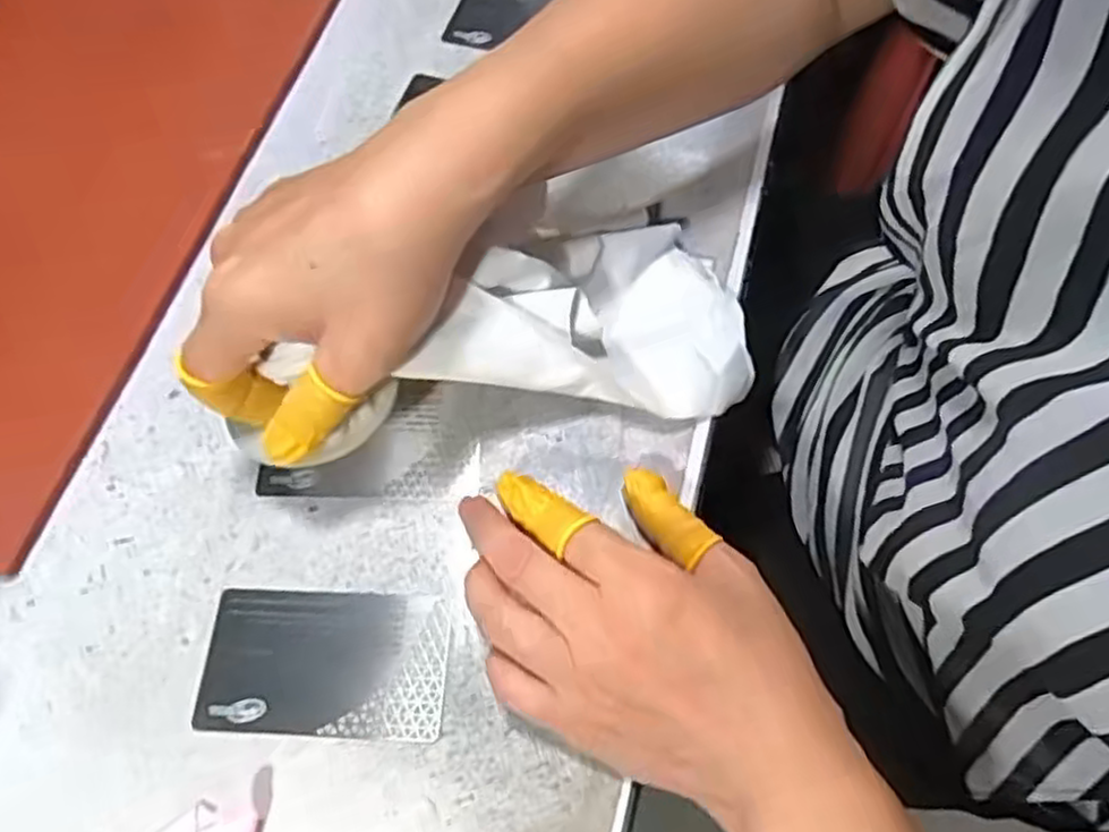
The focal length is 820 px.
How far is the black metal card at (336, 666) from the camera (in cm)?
29.6
